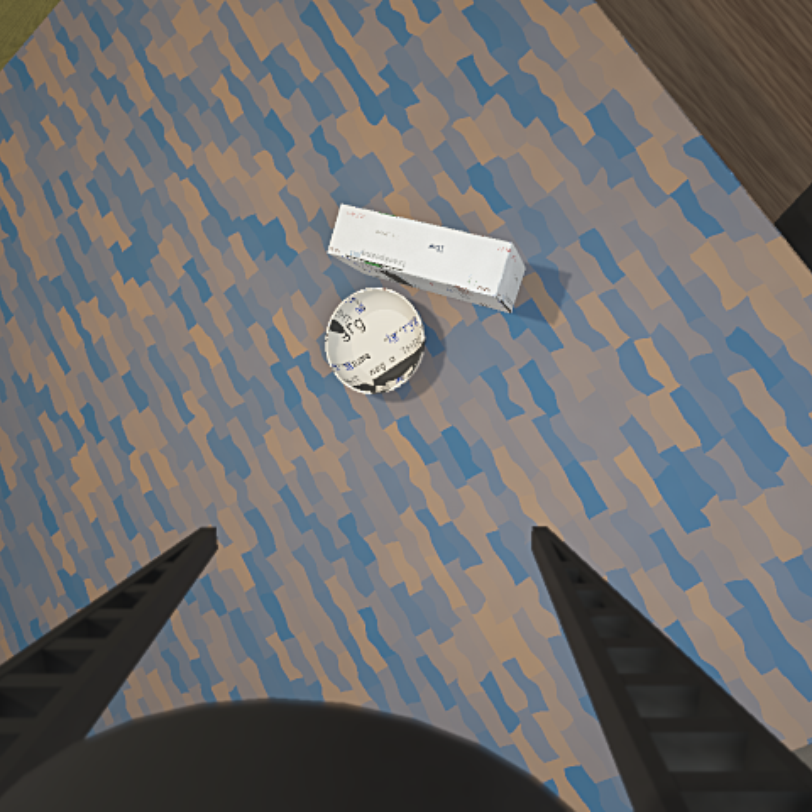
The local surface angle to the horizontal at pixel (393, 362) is 0 deg.
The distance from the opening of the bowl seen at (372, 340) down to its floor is 23 millimetres.
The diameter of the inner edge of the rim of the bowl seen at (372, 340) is 85 millimetres.
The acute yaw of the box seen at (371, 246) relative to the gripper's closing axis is 18 deg.
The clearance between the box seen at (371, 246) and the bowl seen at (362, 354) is 10 millimetres.
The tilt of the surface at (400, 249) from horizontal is 0 deg.
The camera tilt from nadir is 20 deg.
